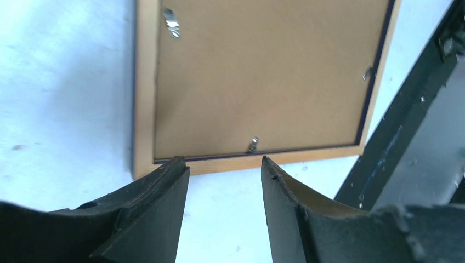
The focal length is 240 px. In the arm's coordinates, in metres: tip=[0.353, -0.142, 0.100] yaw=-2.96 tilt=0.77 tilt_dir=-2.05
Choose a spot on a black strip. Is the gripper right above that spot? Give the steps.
Black strip: pixel (372, 171)
Where the gripper would land: (177, 127)
Offset right in the image ~ 0.362 m
Offset up in the image ~ -0.134 m
Image right, in the arm's axes = (cos(yaw), sin(yaw)) = (cos(-2.96), sin(-2.96)) = (-0.984, -0.181)
Image up, in the arm's axes = (-sin(yaw), cos(yaw)) = (0.181, -0.984)
Move = offset right * image right + offset up * image up = 0.362 * (-0.984, -0.181) + (-0.134) * (0.181, -0.984) = (-0.380, 0.066) m
Goal = tip + move = (0.353, -0.142) + (-0.380, 0.066) = (-0.027, -0.076) m
Length of the move = sqrt((-0.380)**2 + 0.066**2) = 0.386 m
Lined up (within 0.02 m)? 0.386 >= 0.02, so no
